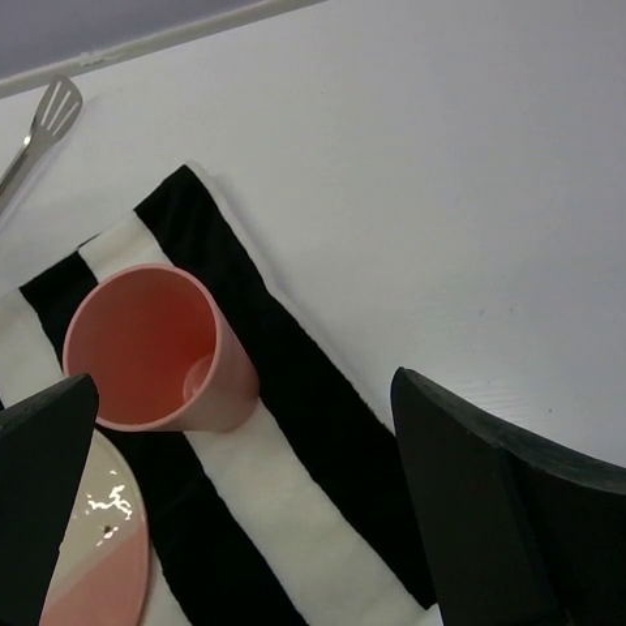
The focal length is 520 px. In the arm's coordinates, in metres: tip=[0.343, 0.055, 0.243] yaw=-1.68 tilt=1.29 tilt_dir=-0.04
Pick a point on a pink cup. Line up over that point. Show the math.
Pink cup: pixel (167, 361)
Spot straight below the gripper: (334, 467)
Offset right in the picture: about -0.101 m
Offset up in the picture: about 0.067 m
Picture right, in the arm's axes = (cos(yaw), sin(yaw)) = (cos(-1.68), sin(-1.68)) = (-0.109, -0.994)
Picture up, in the arm's axes = (-sin(yaw), cos(yaw)) = (0.994, -0.109)
Move = offset right * picture right + offset up * picture up = -0.101 * (-0.109, -0.994) + 0.067 * (0.994, -0.109) = (0.078, 0.093) m
Goal = tip + move = (0.343, 0.055) + (0.078, 0.093) = (0.421, 0.148) m
Distance to move = sqrt(0.078^2 + 0.093^2) = 0.121 m
Already lined up (within 0.02 m)? 0.121 >= 0.02, so no
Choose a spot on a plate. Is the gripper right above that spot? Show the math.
Plate: pixel (99, 577)
Spot straight below the gripper: (334, 467)
Offset right in the picture: about -0.162 m
Offset up in the picture: about -0.065 m
Picture right, in the arm's axes = (cos(yaw), sin(yaw)) = (cos(-1.68), sin(-1.68)) = (-0.109, -0.994)
Picture up, in the arm's axes = (-sin(yaw), cos(yaw)) = (0.994, -0.109)
Move = offset right * picture right + offset up * picture up = -0.162 * (-0.109, -0.994) + (-0.065) * (0.994, -0.109) = (-0.047, 0.168) m
Goal = tip + move = (0.343, 0.055) + (-0.047, 0.168) = (0.296, 0.223) m
Distance to move = sqrt((-0.047)^2 + 0.168^2) = 0.174 m
Lined up (within 0.02 m)? 0.174 >= 0.02, so no
